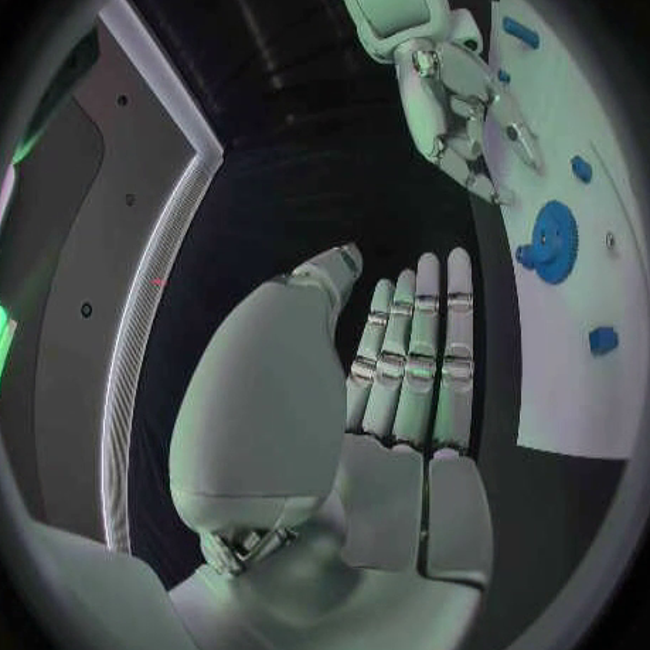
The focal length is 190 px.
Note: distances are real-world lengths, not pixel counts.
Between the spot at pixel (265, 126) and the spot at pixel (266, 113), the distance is 0.088 m.
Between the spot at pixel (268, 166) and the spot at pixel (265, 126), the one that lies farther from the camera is the spot at pixel (265, 126).
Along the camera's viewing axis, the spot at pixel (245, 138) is 1.136 m out.
